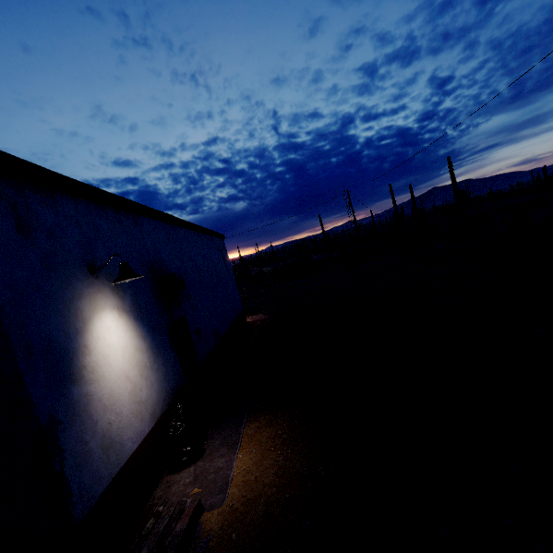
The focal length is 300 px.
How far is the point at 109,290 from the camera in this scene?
193 inches

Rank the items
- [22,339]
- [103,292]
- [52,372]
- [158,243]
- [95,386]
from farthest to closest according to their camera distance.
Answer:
[158,243], [103,292], [95,386], [52,372], [22,339]

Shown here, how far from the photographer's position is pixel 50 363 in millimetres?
3427

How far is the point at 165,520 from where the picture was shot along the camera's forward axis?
380cm

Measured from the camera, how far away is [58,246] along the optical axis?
4.05 m

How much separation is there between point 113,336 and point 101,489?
2.03 m

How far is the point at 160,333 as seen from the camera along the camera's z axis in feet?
20.5

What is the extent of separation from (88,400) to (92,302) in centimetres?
139

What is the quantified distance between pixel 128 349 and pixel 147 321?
3.01 feet

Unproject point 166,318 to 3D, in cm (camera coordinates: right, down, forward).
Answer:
(-253, 95, 674)

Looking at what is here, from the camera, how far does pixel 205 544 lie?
3452mm

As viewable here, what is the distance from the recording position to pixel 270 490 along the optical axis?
4007mm

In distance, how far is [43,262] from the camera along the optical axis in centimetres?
373

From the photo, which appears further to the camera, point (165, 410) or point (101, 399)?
point (165, 410)

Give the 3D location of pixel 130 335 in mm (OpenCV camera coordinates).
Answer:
(-2566, 1036, 5161)

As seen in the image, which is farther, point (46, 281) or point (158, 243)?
point (158, 243)

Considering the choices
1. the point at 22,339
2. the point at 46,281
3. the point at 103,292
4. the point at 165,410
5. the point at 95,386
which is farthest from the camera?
the point at 165,410

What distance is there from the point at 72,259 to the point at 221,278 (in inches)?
353

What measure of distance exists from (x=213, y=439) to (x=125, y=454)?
70.4 inches

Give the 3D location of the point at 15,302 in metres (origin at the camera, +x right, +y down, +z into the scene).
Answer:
(-2.85, 0.28, 3.20)

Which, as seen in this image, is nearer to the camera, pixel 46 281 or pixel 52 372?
pixel 52 372

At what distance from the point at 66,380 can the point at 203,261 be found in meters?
7.71

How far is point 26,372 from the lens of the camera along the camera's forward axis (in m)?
3.11
